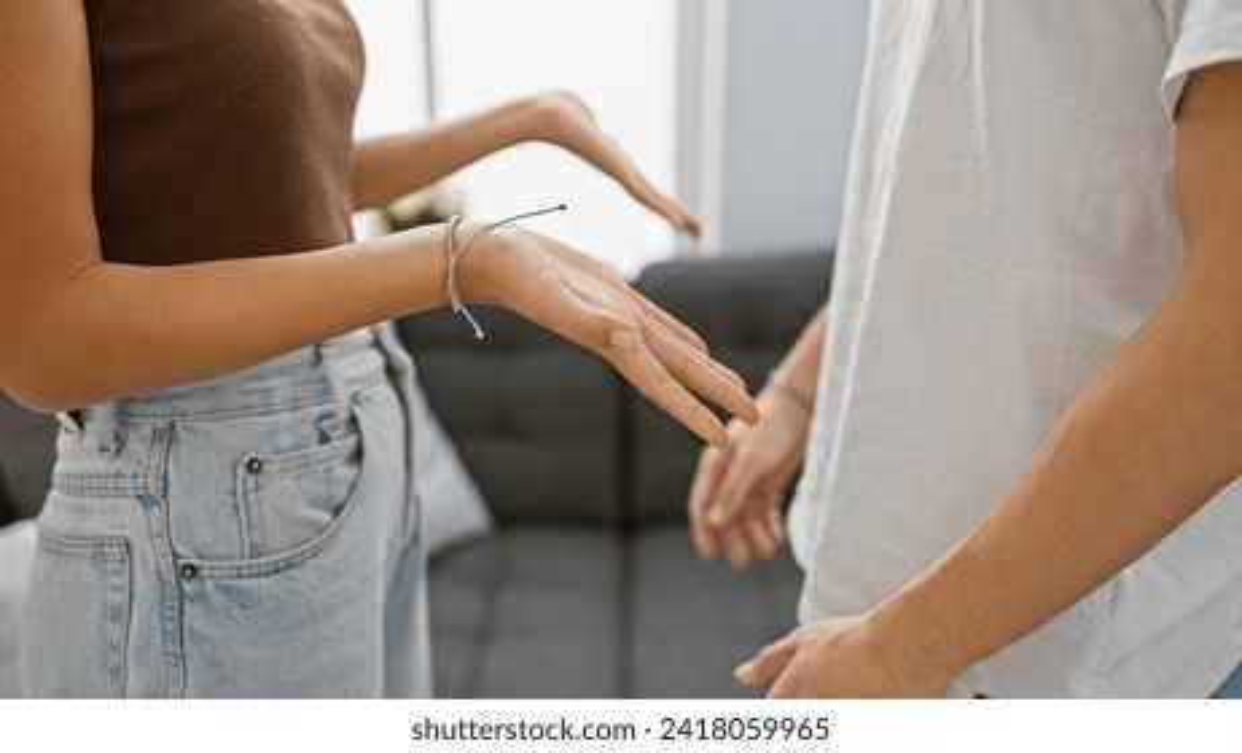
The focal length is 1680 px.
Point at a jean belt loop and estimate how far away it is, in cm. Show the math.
Pixel: (334, 385)
Opposite edges: (329, 340), (342, 428)
Size in the image = sqrt((342 - 329)^2 + (428 - 340)^2) = 89 px
Real size: about 5.5 cm
Distance from the camera = focal length * real size / size in the image = 1680 * 5.5 / 89 = 103.8 cm
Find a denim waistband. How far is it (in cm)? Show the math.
Pixel: (259, 385)
Opposite edges: (65, 426), (385, 359)
Size in the image = sqrt((385 - 65)^2 + (426 - 359)^2) = 327 px
Real size: about 19.7 cm
Distance from the camera = focal length * real size / size in the image = 1680 * 19.7 / 327 = 101.2 cm
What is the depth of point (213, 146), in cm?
93.0
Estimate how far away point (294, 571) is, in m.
1.012
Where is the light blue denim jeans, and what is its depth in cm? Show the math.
Pixel: (237, 536)
Opposite edges: (22, 638), (409, 461)
Size in the image = sqrt((409 - 22)^2 + (638 - 461)^2) = 426 px
Real size: about 25.4 cm
Distance from the camera = focal length * real size / size in the image = 1680 * 25.4 / 426 = 100.2 cm
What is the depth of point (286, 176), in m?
0.956
